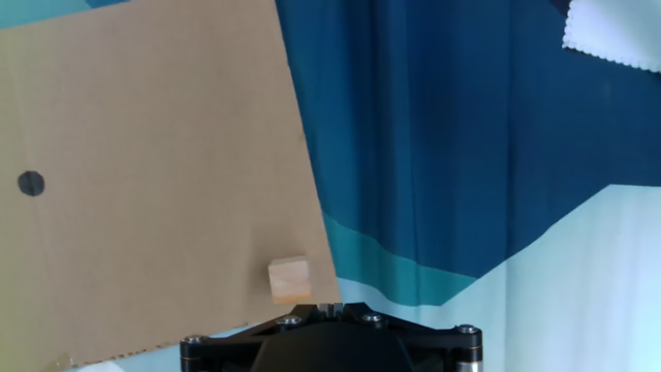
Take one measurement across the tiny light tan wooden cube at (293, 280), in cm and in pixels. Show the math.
True size ≈ 3.0 cm
Endpoints: (271, 283), (309, 278)
Apparent size = √((309 - 271)² + (283 - 278)²) = 38 px
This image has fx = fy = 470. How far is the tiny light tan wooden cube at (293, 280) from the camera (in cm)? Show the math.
Depth = focal length × true size / apparent size = 470 × 3.0 / 38 = 37.1 cm
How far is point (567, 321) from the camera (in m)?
0.405
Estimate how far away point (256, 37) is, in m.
0.400
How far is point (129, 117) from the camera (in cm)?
39.6
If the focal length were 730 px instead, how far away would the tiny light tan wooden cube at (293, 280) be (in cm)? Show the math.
Depth = focal length × true size / apparent size = 730 × 3.0 / 38 = 57.6 cm
